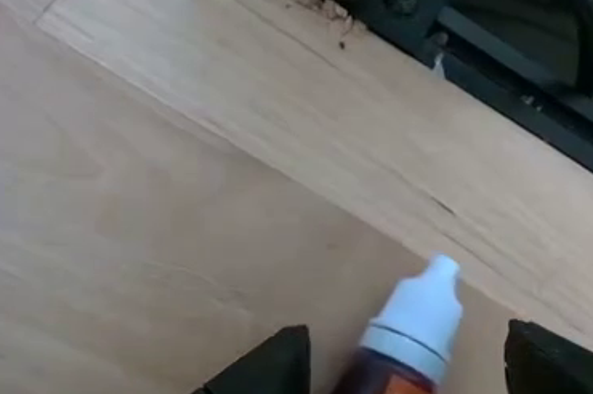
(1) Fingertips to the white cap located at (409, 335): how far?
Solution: 0.006 metres
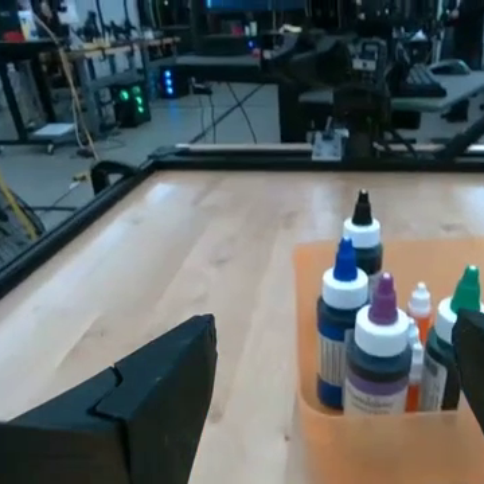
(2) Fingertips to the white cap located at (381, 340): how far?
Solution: 0.116 metres
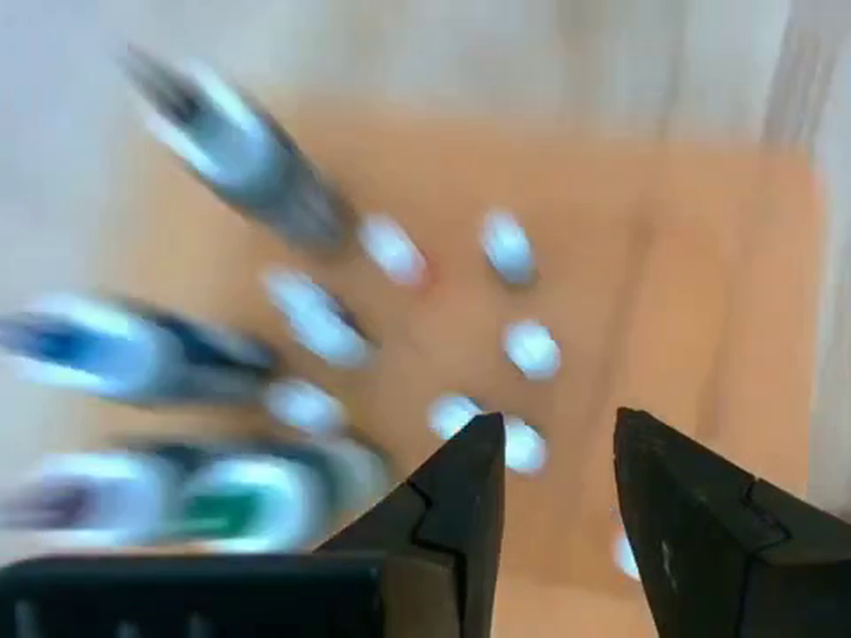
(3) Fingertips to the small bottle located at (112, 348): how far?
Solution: 0.152 metres
